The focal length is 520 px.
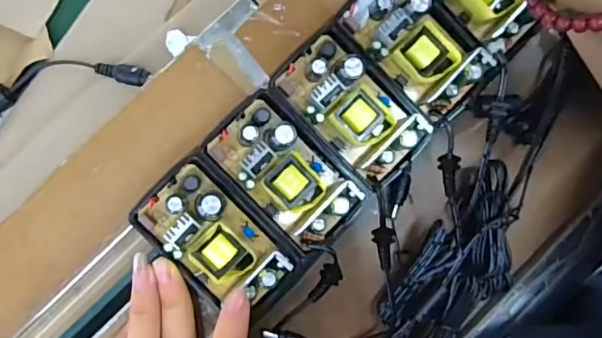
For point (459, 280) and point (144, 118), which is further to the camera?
point (459, 280)

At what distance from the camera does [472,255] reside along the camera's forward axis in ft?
1.036

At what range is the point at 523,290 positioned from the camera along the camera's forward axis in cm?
33.7

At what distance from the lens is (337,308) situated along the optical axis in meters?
0.337

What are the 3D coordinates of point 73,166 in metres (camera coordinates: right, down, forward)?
(-0.117, -0.001, 0.269)

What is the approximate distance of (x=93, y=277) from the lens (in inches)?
10.86

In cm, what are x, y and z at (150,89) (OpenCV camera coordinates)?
(-7.9, -4.2, 27.5)

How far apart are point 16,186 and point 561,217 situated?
1.122ft

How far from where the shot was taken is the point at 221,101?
0.282 meters

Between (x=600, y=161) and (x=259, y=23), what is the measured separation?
0.240 metres

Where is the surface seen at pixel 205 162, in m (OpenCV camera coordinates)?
(-0.048, -0.004, 0.267)

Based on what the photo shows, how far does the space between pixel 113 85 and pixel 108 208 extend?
7.6 cm

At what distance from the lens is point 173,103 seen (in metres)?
0.278

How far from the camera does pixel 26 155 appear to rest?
307 mm

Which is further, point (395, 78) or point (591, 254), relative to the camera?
point (591, 254)

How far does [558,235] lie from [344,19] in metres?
0.202

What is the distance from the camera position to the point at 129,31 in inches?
12.32

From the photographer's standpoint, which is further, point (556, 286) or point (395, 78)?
point (556, 286)

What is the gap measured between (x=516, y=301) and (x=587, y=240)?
60 millimetres

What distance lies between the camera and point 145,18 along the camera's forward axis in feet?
1.035

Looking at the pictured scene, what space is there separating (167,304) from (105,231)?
0.180 feet
